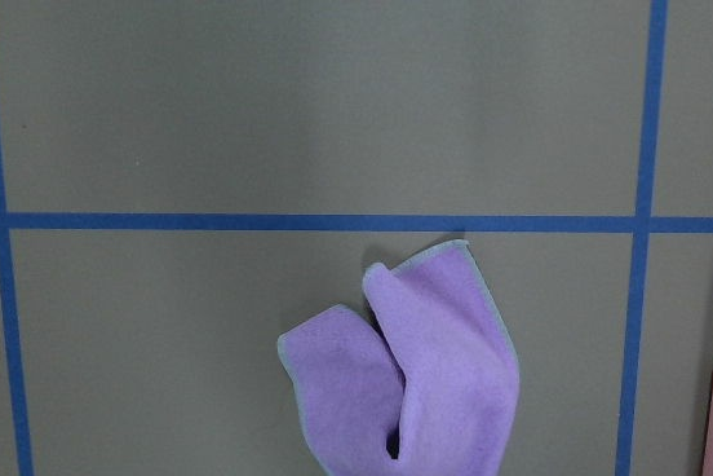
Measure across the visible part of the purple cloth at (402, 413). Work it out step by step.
Physical span: about 14.3 cm
Opposite edges: (314, 454), (517, 361)
Span in pixels = sqrt((517 - 314)^2 + (454 - 361)^2) = 223 px
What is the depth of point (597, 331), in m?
0.385
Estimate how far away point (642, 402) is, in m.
0.393
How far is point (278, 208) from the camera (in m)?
0.372
